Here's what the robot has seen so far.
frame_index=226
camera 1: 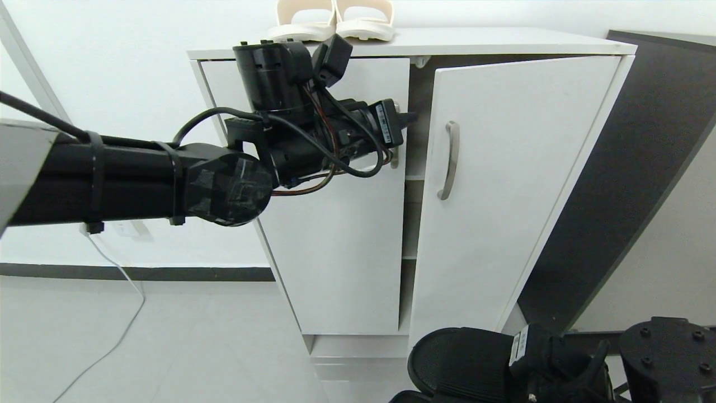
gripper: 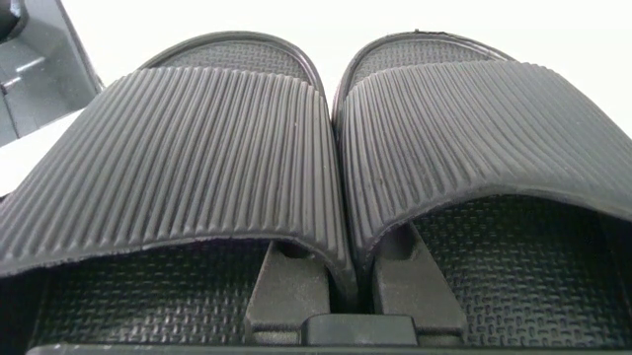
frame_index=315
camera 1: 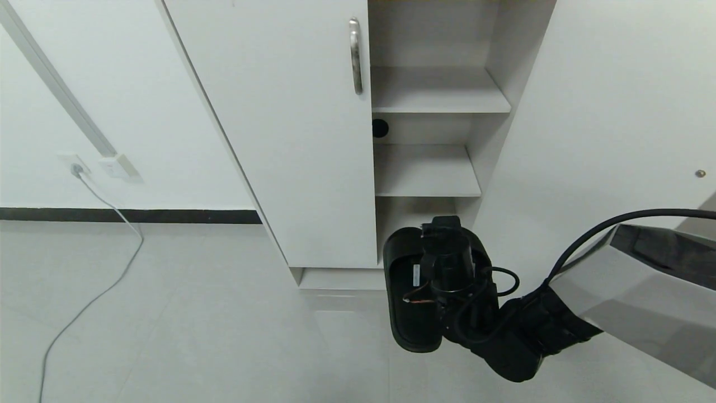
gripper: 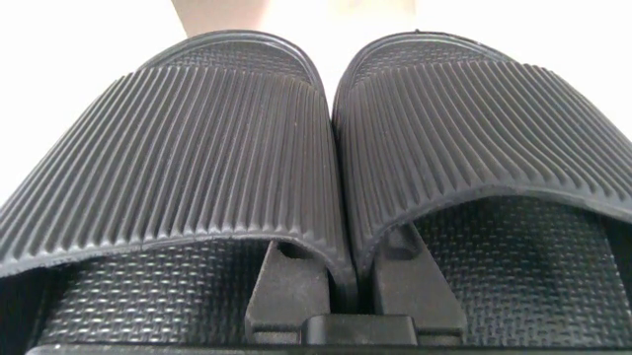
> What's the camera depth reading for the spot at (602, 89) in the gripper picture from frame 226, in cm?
46.0
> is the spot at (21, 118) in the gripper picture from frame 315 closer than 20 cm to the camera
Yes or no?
No.
